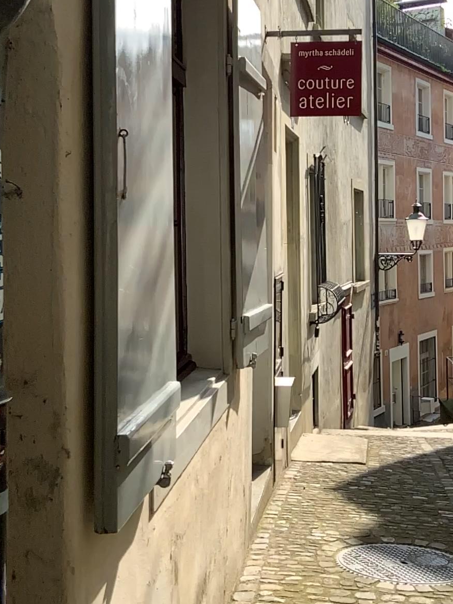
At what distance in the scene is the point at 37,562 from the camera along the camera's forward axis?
169cm

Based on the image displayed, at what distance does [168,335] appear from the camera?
2.30 meters

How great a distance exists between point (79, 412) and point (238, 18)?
243 centimetres

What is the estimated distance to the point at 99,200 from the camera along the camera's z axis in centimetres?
168

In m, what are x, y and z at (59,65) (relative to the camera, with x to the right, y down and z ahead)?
(-0.33, -0.47, 1.62)

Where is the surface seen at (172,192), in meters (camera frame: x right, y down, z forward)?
(-0.18, -0.36, 2.66)

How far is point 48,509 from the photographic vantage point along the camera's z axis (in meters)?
1.68

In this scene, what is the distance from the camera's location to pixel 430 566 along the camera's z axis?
4157 mm

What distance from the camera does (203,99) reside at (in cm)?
347

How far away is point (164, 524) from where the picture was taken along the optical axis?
238cm

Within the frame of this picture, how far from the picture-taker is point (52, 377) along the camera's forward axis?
5.49 feet

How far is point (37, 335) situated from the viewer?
164 cm

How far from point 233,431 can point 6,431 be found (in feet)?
7.38

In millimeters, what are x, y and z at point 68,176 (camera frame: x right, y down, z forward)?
(-318, -251, 1651)
